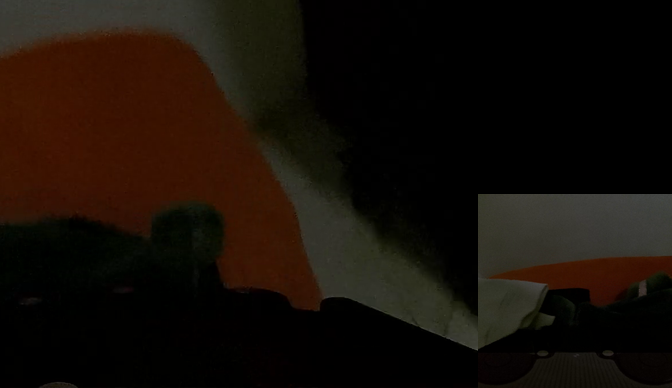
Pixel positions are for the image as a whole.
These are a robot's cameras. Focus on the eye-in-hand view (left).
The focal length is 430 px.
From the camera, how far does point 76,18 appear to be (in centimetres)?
48.5

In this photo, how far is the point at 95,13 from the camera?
0.494m

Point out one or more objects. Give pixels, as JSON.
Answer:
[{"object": "dark garment", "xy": [36, 254]}, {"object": "large black cloth", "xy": [465, 37]}]

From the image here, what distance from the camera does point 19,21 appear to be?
17.79 inches

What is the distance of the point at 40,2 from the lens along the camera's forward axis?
449 mm
